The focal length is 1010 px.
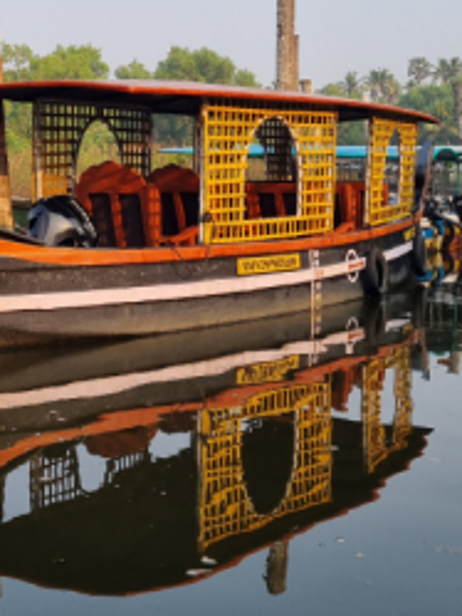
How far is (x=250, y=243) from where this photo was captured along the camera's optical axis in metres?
10.4

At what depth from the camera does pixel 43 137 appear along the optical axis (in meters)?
11.2

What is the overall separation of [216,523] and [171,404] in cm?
237

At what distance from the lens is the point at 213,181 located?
10061 millimetres

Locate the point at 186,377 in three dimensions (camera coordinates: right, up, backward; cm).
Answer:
(-37, -56, -842)

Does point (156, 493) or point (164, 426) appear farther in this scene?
point (164, 426)

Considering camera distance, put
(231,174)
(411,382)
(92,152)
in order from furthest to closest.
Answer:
(92,152), (231,174), (411,382)

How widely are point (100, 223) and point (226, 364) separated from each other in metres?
2.71

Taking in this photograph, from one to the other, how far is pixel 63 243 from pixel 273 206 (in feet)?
13.5

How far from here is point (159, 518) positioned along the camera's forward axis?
523 cm

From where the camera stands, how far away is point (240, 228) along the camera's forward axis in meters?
10.5

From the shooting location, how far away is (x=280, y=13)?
1616 centimetres

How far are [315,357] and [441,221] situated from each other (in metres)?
10.2

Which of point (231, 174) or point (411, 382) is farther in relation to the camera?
point (231, 174)

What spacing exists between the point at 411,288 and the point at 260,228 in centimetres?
474

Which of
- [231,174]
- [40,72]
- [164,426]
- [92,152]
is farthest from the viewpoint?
[40,72]

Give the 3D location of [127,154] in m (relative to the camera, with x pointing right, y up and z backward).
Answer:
(-1.29, 1.91, -12.48)

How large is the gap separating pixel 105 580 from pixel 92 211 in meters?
6.82

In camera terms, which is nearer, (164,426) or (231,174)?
(164,426)

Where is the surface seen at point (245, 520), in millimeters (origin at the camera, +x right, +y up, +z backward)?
(62, -1050, -5236)

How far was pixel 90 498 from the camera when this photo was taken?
18.0 feet

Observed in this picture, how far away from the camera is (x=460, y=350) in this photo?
10.2 metres

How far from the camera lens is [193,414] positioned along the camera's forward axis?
7248 mm
